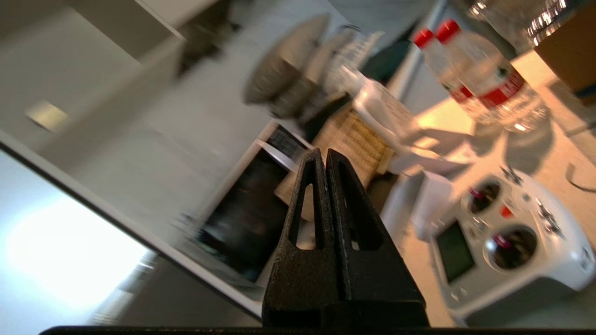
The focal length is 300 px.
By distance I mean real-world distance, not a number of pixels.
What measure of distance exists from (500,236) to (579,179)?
0.144 m

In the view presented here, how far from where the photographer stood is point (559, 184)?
1.314ft

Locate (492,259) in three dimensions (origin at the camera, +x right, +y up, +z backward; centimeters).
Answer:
(22.9, -10.8, -34.8)

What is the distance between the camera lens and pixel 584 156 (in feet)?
1.313

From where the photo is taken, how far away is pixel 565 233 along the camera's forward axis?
0.292 m

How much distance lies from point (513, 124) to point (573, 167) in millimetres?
175

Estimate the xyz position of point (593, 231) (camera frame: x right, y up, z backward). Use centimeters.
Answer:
(33.0, -7.1, -32.9)

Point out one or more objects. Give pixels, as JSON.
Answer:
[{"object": "white controller", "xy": [507, 241]}]

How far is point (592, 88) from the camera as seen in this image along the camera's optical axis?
1.421ft

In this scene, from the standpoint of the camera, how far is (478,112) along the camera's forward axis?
588 mm

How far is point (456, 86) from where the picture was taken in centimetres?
57.4

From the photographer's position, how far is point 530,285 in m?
0.296

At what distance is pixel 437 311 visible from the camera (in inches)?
16.08
